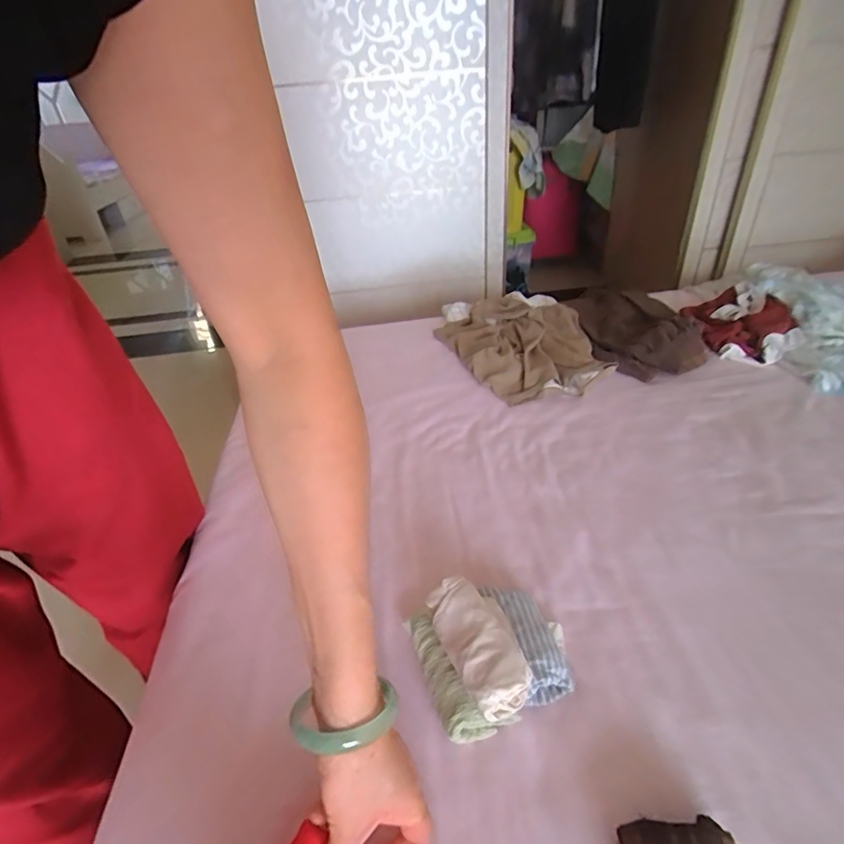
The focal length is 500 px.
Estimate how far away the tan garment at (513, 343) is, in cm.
90.9
